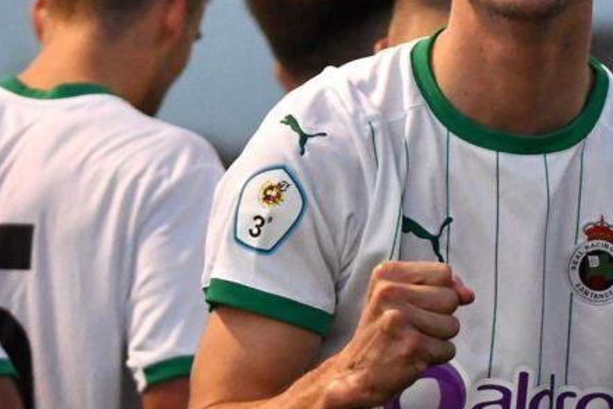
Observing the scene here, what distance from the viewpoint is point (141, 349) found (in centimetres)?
1070

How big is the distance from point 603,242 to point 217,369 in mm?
704

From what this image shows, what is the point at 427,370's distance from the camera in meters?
7.51

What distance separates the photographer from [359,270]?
7797mm

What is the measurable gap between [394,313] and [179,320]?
3.70 metres

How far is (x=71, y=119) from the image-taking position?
11.2m

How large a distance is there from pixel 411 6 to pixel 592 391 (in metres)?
3.12

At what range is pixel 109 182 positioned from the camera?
1097cm

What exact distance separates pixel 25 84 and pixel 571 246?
146 inches

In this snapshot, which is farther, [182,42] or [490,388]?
[182,42]

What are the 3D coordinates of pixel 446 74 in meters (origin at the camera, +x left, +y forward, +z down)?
(-0.22, 8.07, -0.20)

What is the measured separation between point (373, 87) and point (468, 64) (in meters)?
0.16

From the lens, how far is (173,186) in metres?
10.9

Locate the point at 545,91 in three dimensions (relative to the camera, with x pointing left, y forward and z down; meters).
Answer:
(-0.37, 8.03, -0.17)

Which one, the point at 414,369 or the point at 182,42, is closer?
the point at 414,369

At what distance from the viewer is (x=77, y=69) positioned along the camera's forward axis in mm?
11623

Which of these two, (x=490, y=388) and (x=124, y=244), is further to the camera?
(x=124, y=244)

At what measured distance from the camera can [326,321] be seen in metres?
7.73

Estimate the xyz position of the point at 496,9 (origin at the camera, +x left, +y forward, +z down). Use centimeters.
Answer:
(-29, 791, -30)

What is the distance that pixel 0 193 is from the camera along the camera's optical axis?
11098mm

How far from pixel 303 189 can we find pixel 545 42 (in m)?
0.50
